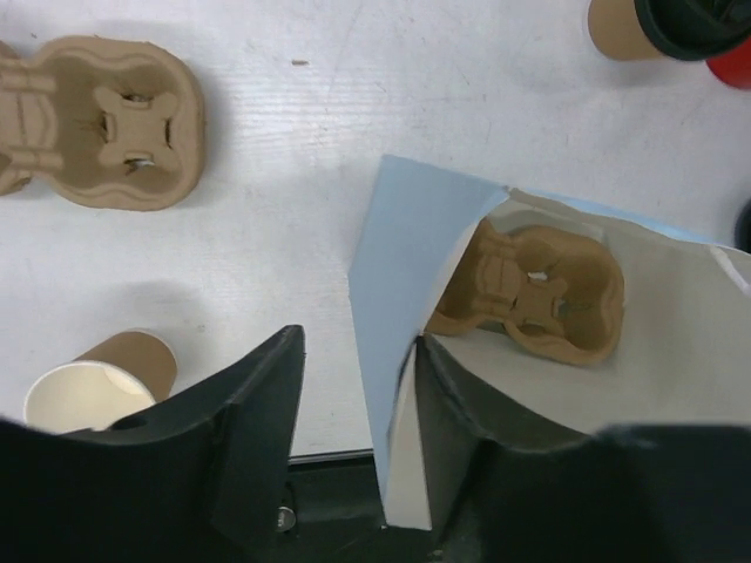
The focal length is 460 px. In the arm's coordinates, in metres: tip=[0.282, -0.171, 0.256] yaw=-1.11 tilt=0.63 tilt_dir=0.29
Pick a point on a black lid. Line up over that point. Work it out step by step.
Black lid: at (692, 29)
Where the gripper would land: (334, 230)
Error right in the image ≈ 0.209 m
Error up in the image ≈ 0.133 m
Image right, in the arm's axes = (cos(yaw), sin(yaw)) = (cos(-1.11), sin(-1.11)) = (0.445, -0.896)
Image up, in the arm's axes = (-sin(yaw), cos(yaw)) = (0.896, 0.445)
Move = error right · image right + error up · image up = 0.209 · (0.445, -0.896) + 0.133 · (0.896, 0.445) = (0.212, -0.128) m
New position = tip + move = (0.282, -0.171) + (0.212, -0.128) = (0.494, -0.299) m
Distance to move = √(0.212² + (-0.128)²) = 0.248 m
Lined up before moving (within 0.02 m)? 0.248 ≥ 0.02, so no
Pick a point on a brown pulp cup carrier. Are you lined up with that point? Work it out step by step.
Brown pulp cup carrier: at (102, 117)
Where the gripper would land: (334, 230)
Error right in the image ≈ -0.166 m
Error up in the image ≈ 0.086 m
Image right, in the arm's axes = (cos(yaw), sin(yaw)) = (cos(-1.11), sin(-1.11)) = (0.445, -0.896)
Image up, in the arm's axes = (-sin(yaw), cos(yaw)) = (0.896, 0.445)
Move = error right · image right + error up · image up = -0.166 · (0.445, -0.896) + 0.086 · (0.896, 0.445) = (0.003, 0.187) m
New position = tip + move = (0.282, -0.171) + (0.003, 0.187) = (0.285, 0.016) m
Distance to move = √(0.003² + 0.187²) = 0.187 m
Lined up (within 0.02 m)? 0.187 ≥ 0.02, so no
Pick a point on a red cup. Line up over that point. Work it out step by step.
Red cup: at (731, 67)
Where the gripper would land: (334, 230)
Error right in the image ≈ 0.315 m
Error up in the image ≈ 0.131 m
Image right, in the arm's axes = (cos(yaw), sin(yaw)) = (cos(-1.11), sin(-1.11)) = (0.445, -0.896)
Image up, in the arm's axes = (-sin(yaw), cos(yaw)) = (0.896, 0.445)
Move = error right · image right + error up · image up = 0.315 · (0.445, -0.896) + 0.131 · (0.896, 0.445) = (0.258, -0.224) m
New position = tip + move = (0.282, -0.171) + (0.258, -0.224) = (0.540, -0.395) m
Distance to move = √(0.258² + (-0.224)²) = 0.342 m
Lined up before moving (within 0.02 m)? 0.342 ≥ 0.02, so no
